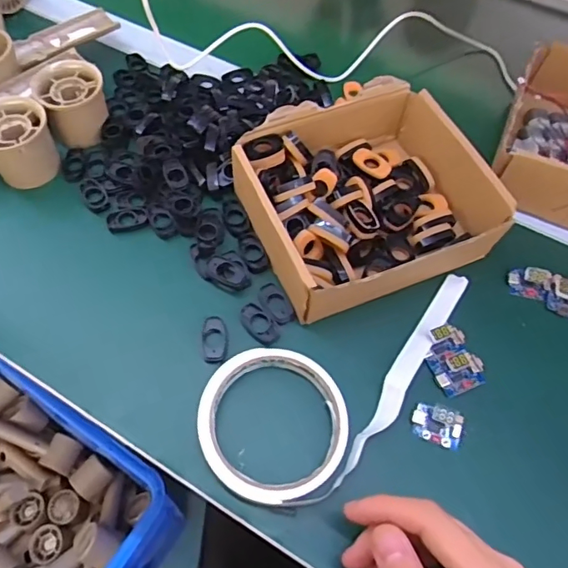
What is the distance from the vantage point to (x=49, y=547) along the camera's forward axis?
0.841 m

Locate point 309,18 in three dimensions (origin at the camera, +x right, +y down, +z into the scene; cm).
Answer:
(6.5, -69.4, 129.2)

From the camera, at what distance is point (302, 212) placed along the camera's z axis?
389mm

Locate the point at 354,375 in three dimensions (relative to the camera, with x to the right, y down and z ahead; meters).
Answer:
(0.050, 0.064, 0.368)

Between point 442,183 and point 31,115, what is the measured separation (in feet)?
1.114

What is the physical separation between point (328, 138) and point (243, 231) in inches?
4.15

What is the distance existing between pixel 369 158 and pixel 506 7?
0.840m

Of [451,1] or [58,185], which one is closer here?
[58,185]

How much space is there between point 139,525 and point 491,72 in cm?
67.4

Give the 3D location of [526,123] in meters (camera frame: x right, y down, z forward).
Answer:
(0.221, -0.148, 0.468)

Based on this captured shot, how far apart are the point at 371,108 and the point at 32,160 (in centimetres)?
27.8

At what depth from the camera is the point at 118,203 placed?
0.405 metres

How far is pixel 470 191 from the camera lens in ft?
1.277

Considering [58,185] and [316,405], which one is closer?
[316,405]

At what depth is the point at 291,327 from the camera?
36.9 centimetres

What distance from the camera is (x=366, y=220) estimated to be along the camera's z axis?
38.3 cm

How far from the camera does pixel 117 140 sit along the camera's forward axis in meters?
0.427

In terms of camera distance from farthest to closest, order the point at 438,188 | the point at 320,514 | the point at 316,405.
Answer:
the point at 438,188
the point at 316,405
the point at 320,514

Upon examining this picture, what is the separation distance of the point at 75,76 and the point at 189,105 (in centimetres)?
9.9

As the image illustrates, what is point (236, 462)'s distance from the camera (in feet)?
1.059

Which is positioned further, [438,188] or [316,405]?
[438,188]

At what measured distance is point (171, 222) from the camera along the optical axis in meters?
0.402

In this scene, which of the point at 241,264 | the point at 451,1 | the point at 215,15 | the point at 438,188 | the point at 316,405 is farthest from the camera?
the point at 215,15
